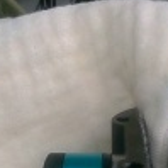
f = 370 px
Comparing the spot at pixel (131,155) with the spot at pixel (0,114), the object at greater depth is the spot at pixel (0,114).
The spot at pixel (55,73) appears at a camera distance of 154 mm.
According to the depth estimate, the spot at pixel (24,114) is 157 mm from the camera.
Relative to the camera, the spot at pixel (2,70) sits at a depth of 157 mm.
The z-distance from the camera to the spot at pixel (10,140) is 157 mm.
